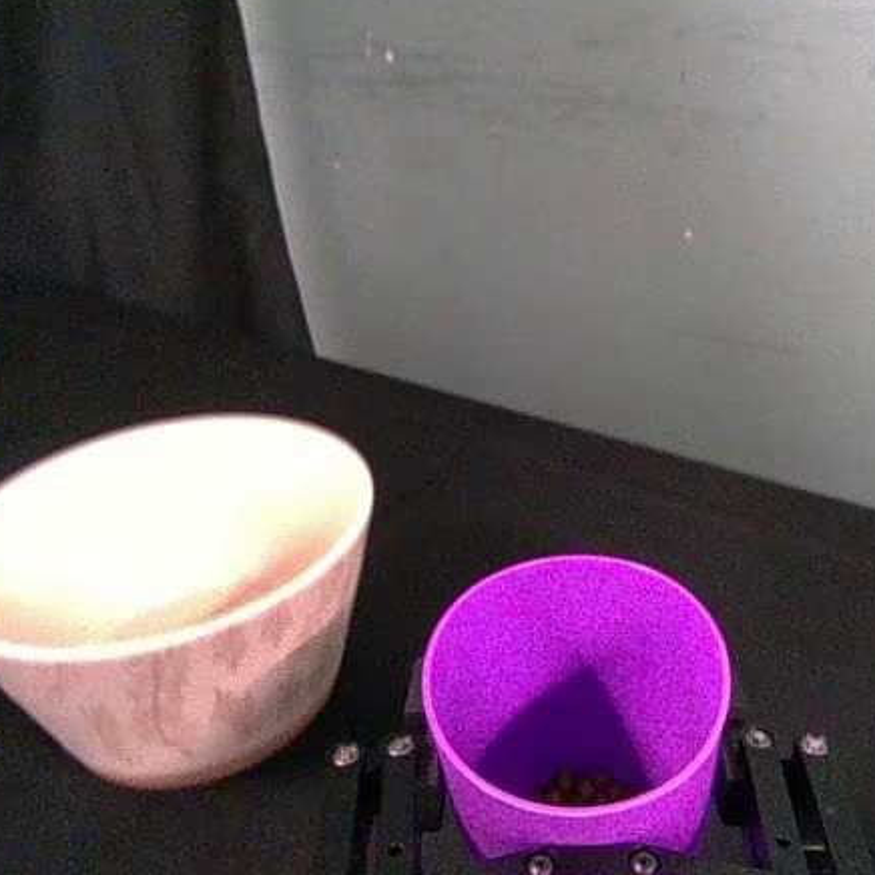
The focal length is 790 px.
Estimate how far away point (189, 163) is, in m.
0.833
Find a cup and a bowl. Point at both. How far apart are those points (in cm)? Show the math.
Cup: pixel (578, 683), depth: about 16.3 cm
Bowl: pixel (179, 675), depth: about 21.3 cm
Gap in the image plane: about 10.5 cm
Depth gap = 21.3 - 16.3 = 5.0 cm
Total distance = sqrt(gap in the image plane^2 + depth gap^2) = sqrt(10.5^2 + 5.0^2) = 11.6 cm
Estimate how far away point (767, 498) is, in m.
0.395
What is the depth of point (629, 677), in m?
0.160
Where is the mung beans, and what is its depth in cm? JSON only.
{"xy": [578, 787], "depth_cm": 16.5}
